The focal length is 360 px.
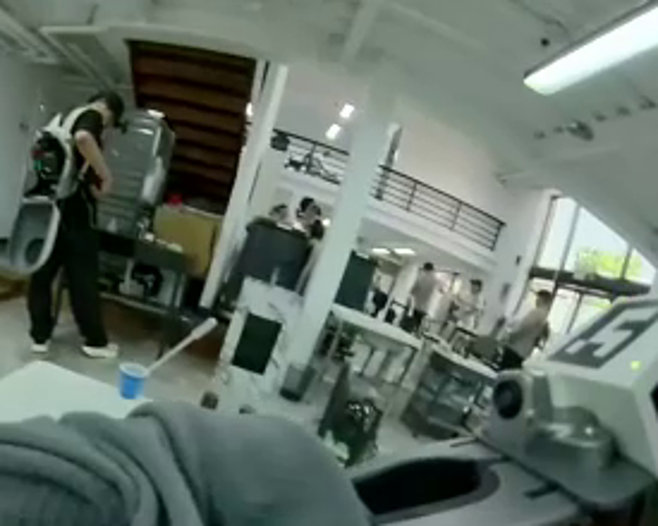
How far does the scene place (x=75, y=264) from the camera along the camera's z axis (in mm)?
1807

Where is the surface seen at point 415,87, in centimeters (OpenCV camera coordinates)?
(77.0, -144.2, 318.9)

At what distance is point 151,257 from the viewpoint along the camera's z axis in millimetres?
2382

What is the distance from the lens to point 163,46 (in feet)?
10.139

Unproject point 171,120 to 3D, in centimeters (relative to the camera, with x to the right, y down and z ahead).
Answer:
(-160.5, -167.1, 380.3)

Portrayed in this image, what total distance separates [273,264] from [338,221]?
2.184ft

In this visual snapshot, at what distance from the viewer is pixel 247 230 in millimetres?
3287

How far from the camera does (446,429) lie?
340.4 cm

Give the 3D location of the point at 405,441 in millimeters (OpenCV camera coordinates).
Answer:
(747, 1469, 3042)

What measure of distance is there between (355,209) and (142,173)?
1836 mm

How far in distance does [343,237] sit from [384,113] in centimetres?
107.0

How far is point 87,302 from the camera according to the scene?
1.910m

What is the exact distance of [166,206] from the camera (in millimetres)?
2909

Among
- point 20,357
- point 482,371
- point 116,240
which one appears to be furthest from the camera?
point 482,371

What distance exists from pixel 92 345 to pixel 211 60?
9.454ft

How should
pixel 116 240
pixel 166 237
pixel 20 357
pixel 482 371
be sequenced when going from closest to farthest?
pixel 20 357 < pixel 116 240 < pixel 166 237 < pixel 482 371

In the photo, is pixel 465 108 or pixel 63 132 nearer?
pixel 63 132

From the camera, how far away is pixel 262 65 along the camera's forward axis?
11.530 ft

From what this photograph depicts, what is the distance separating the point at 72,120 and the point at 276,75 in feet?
6.593

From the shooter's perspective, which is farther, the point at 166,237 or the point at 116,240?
the point at 166,237

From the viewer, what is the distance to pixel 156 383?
2003 millimetres

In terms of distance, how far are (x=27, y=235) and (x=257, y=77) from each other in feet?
9.091
